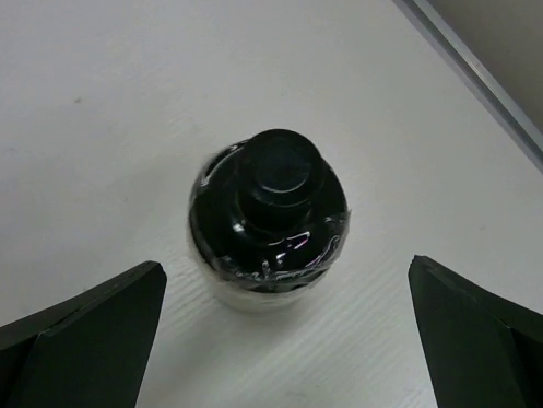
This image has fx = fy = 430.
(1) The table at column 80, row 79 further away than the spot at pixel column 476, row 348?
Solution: yes
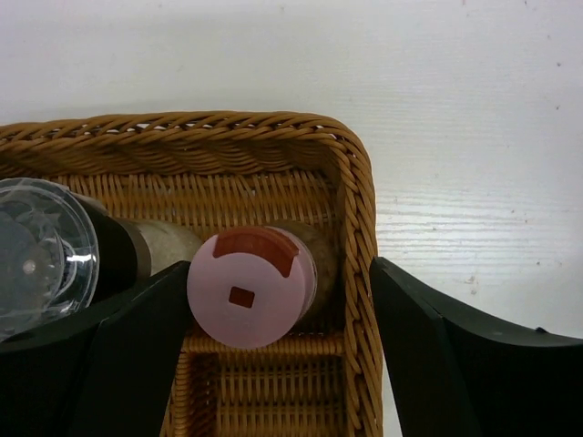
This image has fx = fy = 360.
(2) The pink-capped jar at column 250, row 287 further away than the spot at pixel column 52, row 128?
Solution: no
